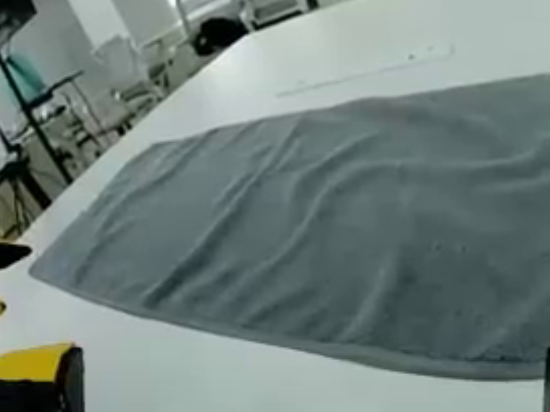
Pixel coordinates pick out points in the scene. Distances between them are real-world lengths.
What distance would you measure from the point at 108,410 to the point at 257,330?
14.2 cm

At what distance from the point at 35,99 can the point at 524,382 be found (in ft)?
7.12

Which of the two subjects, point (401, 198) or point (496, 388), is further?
point (401, 198)

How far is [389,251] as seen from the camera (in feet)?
0.99

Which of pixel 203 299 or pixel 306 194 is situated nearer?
pixel 203 299

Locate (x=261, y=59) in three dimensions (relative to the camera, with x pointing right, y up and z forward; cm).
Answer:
(-3.2, 33.8, 95.2)

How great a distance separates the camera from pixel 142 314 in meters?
0.38

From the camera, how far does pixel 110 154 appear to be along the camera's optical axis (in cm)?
89.5

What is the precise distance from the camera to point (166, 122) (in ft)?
2.88

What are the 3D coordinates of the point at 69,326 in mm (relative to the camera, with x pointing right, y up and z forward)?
(-222, -134, 416)

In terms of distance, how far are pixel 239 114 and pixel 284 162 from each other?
25.1 centimetres

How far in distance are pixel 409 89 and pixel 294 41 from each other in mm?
550

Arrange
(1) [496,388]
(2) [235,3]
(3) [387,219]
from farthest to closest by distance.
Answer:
(2) [235,3] > (3) [387,219] > (1) [496,388]

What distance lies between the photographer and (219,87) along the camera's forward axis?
0.91 metres

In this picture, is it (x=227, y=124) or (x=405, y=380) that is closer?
(x=405, y=380)

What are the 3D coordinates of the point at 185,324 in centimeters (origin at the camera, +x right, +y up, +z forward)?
(-7.5, -9.9, 34.2)

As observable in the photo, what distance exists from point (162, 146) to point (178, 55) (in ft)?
10.43

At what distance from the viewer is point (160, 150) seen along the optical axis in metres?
0.73

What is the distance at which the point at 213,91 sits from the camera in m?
0.91

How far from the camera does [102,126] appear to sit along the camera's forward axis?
10.531ft

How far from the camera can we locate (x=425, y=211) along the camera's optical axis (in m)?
0.32

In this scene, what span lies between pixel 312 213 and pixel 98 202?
436mm

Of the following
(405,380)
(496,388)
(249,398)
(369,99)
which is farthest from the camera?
(369,99)
